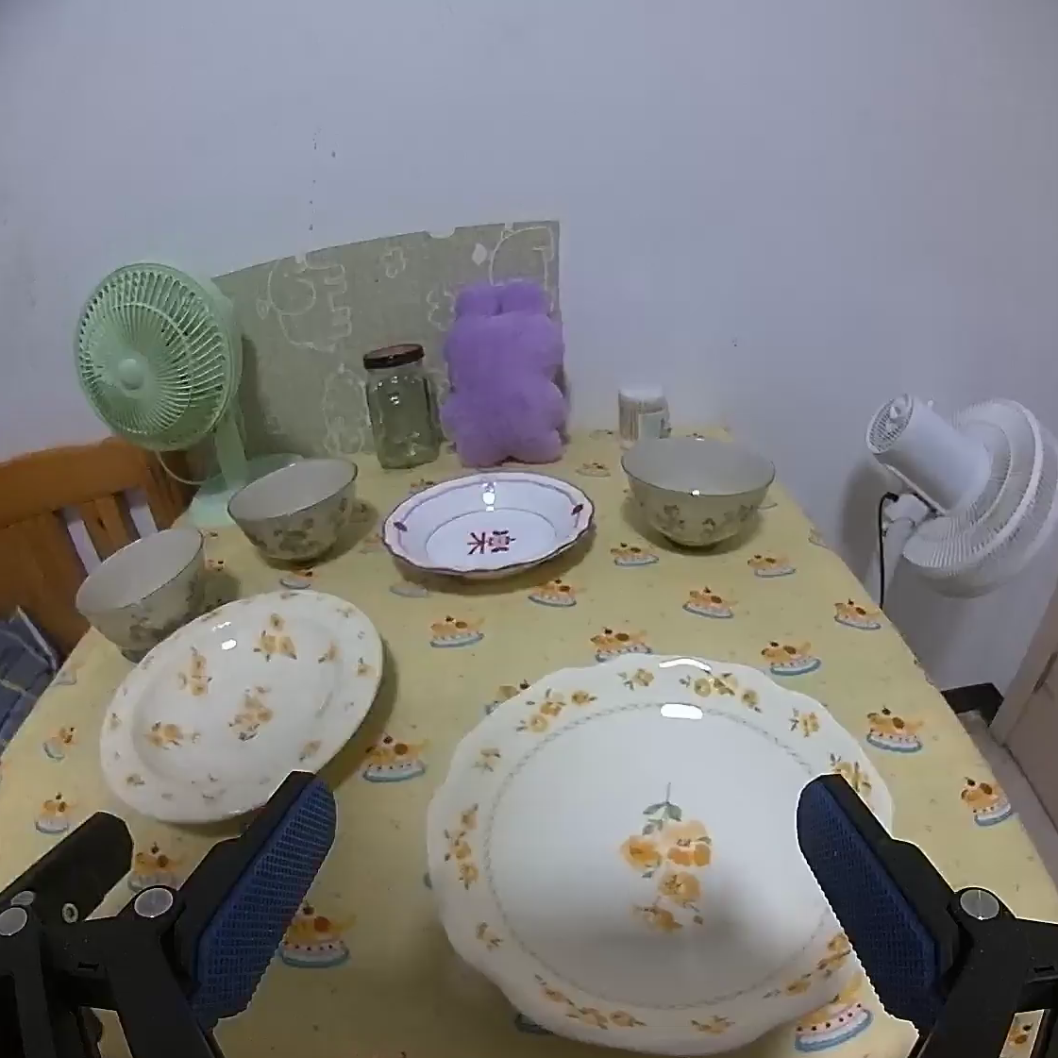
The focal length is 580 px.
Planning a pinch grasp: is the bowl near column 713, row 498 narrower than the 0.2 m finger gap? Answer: yes
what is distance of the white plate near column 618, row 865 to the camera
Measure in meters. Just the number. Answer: 0.255
